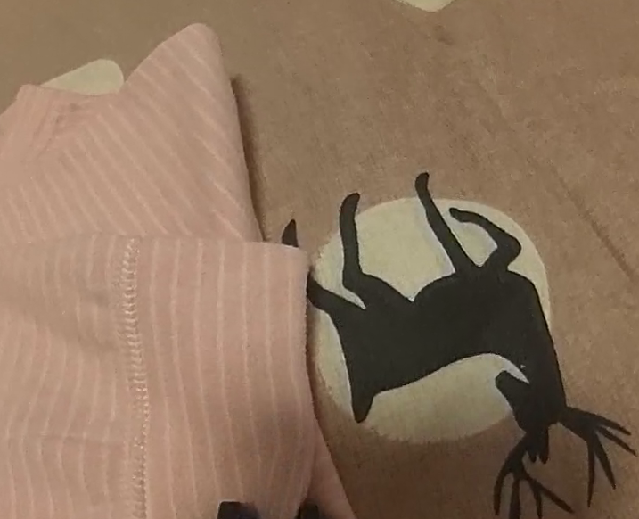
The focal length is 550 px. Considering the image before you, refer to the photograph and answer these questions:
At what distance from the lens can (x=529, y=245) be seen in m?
0.148

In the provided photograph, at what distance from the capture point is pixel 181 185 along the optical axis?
0.152 meters

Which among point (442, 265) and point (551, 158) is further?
point (551, 158)

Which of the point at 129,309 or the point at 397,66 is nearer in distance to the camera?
the point at 129,309

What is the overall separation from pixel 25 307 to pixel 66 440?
0.142ft

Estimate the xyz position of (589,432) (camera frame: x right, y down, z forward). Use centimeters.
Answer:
(6.6, 3.8, 11.6)

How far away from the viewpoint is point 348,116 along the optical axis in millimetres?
187

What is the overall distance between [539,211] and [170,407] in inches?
4.59

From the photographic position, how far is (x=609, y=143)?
0.563 feet

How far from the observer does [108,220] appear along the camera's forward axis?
6.08 inches

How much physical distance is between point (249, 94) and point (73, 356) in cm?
11.9

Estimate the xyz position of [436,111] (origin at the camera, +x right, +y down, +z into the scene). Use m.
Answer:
(0.040, -0.052, 0.185)

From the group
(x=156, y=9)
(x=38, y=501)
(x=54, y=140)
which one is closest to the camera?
(x=38, y=501)

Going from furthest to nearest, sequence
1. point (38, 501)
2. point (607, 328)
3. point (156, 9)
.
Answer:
point (156, 9) → point (607, 328) → point (38, 501)

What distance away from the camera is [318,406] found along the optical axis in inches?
5.05

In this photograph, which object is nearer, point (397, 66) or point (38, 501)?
point (38, 501)

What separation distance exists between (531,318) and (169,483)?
0.098 m

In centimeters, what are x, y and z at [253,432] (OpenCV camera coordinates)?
(-1.4, 3.8, 11.7)

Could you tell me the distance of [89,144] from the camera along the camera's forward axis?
176mm

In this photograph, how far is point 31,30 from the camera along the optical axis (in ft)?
0.906

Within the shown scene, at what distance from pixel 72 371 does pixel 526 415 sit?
0.371 ft

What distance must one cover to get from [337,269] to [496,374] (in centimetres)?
5.1

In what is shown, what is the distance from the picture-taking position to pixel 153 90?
0.171 meters
